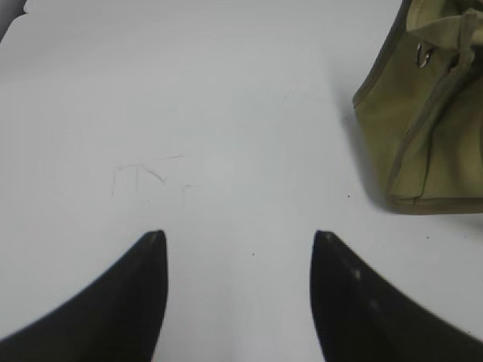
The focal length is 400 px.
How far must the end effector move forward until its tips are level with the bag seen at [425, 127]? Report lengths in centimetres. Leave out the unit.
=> 21.8
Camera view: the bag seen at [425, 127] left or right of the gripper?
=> right
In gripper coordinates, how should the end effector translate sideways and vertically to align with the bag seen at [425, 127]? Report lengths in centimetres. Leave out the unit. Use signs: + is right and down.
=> 15.6, 2.2
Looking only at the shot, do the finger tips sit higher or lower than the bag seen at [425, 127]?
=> lower
